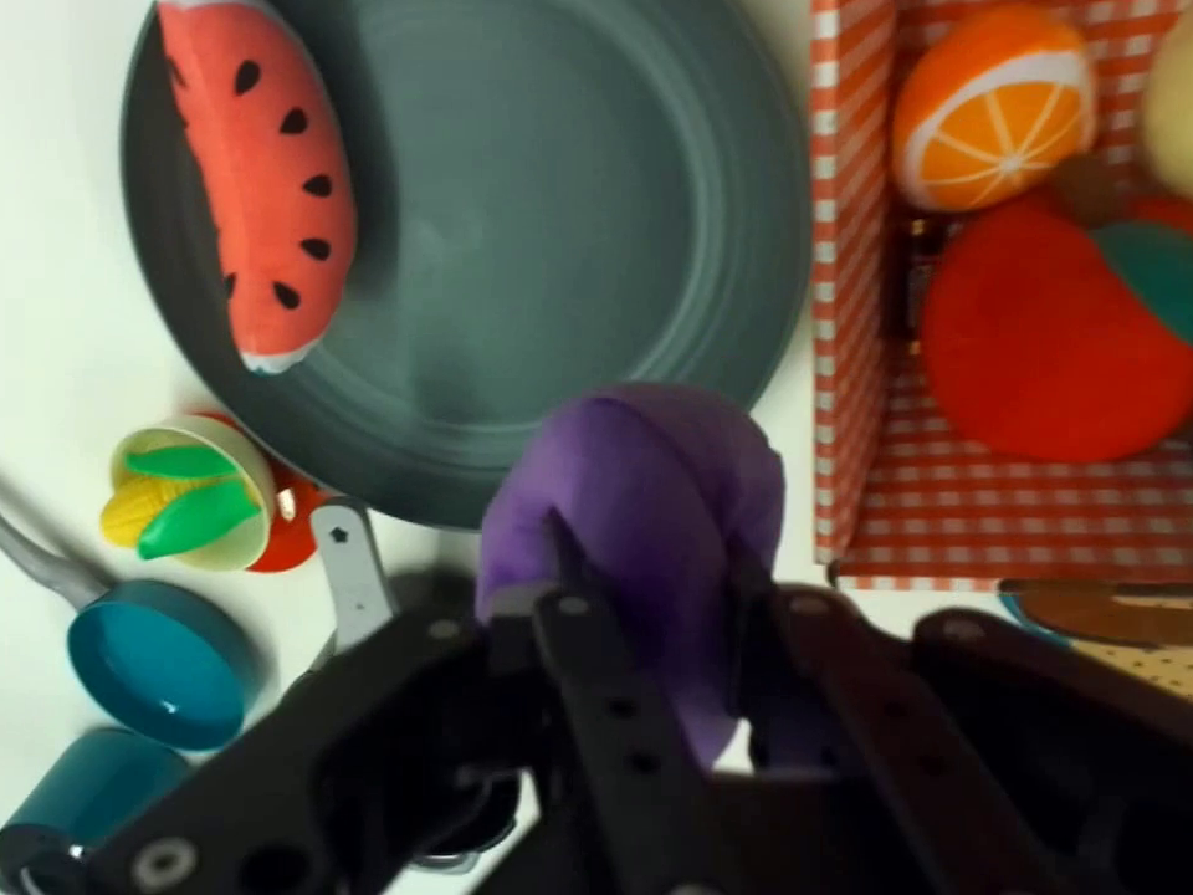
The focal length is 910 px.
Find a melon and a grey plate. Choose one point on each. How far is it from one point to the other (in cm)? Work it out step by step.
Melon: at (277, 188), depth ≈ 31.0 cm
Grey plate: at (523, 225), depth ≈ 34.8 cm
Gap in the image plane ≈ 8.6 cm
Depth gap = 34.8 - 31.0 = 3.8 cm
Distance = √(gap in the image plane² + depth gap²) = √(8.6² + 3.8²) = 9.4 cm
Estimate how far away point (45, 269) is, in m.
0.430
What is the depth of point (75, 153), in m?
0.392
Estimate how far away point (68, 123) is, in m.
0.385
